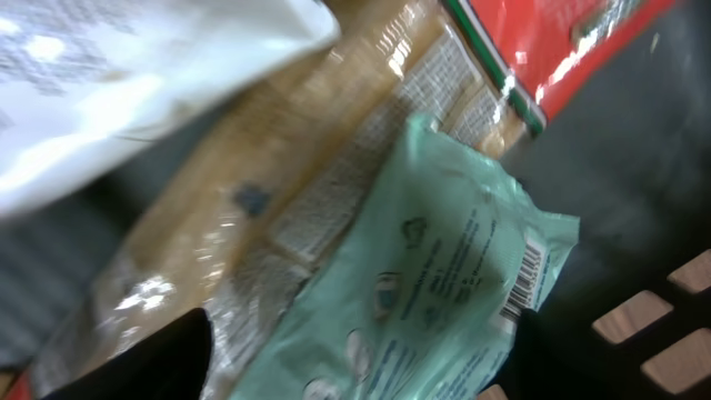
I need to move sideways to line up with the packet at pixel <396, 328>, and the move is 1.1 centimeters to the right.
